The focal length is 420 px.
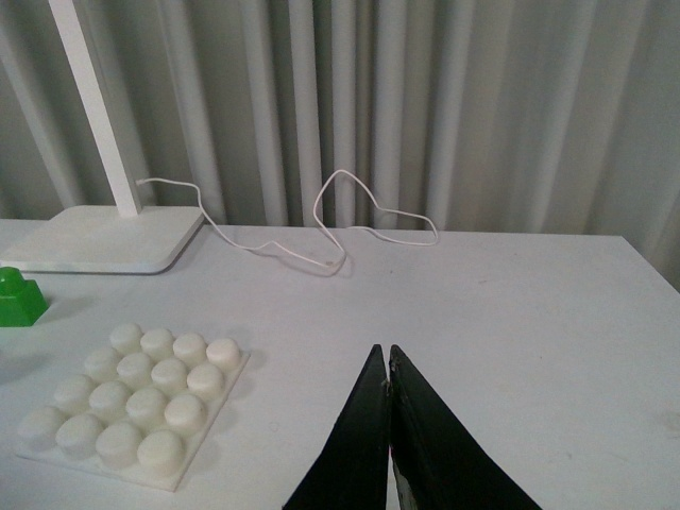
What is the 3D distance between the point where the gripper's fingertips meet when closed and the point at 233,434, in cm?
25.3

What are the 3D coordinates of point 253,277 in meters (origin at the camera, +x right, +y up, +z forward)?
(-0.101, -0.020, 0.491)

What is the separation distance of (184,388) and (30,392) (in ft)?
0.443

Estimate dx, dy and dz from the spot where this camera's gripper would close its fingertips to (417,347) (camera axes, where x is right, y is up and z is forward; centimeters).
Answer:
(6.2, -5.8, 28.8)

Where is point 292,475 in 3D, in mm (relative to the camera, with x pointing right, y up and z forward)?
(-32, -146, 284)

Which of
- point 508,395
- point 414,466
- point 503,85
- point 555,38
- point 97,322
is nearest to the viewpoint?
point 414,466

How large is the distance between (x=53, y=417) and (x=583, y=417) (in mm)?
391

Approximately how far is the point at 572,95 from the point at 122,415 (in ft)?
1.858

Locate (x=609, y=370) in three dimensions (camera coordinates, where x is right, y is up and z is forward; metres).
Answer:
(0.230, -0.094, 0.359)

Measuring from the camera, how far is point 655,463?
0.937 feet

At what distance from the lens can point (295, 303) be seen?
448 millimetres

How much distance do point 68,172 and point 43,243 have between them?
0.156 metres

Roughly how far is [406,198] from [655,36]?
0.355m

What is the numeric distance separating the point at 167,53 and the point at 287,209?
256 mm

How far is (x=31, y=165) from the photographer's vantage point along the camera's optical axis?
643 mm

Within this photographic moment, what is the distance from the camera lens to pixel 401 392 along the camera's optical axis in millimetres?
80

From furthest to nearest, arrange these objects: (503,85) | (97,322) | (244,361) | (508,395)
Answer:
1. (503,85)
2. (97,322)
3. (244,361)
4. (508,395)

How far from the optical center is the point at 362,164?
22.75 inches

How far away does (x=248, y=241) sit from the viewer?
0.565 meters

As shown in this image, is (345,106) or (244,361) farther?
(345,106)

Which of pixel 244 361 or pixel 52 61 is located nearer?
pixel 244 361

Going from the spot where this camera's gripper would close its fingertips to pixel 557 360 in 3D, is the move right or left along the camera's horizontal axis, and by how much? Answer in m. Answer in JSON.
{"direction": "right", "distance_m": 0.183}

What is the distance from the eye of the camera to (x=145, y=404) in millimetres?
307

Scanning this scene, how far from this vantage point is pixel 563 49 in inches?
19.13

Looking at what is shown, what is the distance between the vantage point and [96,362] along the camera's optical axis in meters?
0.342

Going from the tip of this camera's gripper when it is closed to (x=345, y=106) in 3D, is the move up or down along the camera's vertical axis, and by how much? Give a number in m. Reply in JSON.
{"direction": "up", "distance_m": 0.212}

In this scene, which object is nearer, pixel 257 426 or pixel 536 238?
pixel 257 426
